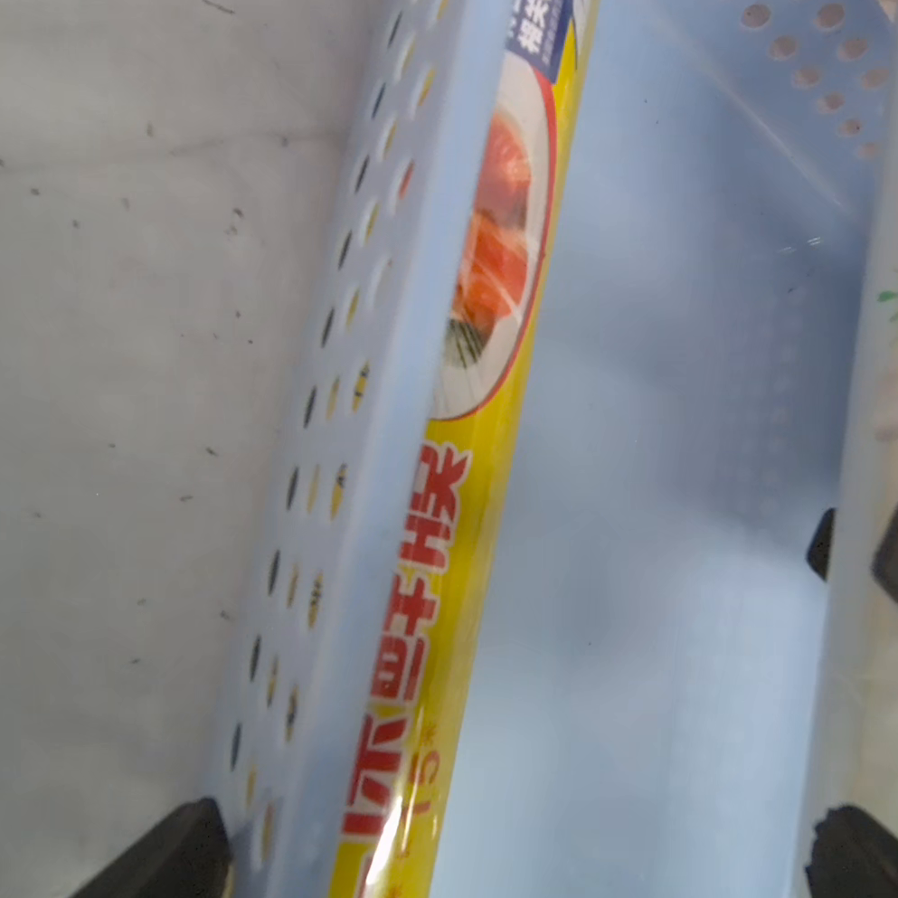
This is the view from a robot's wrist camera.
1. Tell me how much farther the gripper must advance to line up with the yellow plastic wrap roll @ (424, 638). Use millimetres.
27
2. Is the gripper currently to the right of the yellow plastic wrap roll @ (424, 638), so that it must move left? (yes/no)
Yes.
